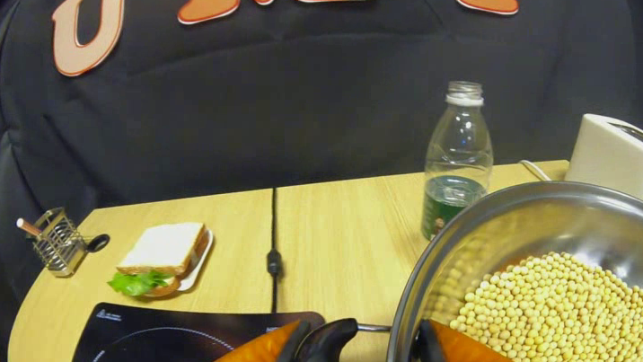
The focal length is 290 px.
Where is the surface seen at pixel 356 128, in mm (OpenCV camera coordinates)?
(62, -110, 514)

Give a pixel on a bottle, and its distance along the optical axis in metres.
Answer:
(457, 157), 0.208 metres

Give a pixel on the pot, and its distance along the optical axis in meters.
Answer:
[590, 229], 0.154 meters

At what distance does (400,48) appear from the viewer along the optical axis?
0.422 meters

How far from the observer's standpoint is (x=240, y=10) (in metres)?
0.387

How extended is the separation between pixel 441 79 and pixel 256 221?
1.360 ft

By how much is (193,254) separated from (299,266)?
0.463 feet

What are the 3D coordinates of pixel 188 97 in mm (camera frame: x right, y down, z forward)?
(-252, -177, 476)

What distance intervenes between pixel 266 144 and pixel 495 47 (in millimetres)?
478

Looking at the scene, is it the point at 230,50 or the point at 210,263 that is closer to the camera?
the point at 210,263

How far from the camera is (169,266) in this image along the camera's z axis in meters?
0.296

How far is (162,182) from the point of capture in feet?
1.927

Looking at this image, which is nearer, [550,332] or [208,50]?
[550,332]

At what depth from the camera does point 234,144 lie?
533 mm

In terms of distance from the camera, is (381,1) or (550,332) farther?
(381,1)

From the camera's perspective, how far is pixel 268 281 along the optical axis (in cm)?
30.9

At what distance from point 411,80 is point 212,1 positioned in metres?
0.387

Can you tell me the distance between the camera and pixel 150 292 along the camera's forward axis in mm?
275

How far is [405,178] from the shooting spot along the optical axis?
50.3cm
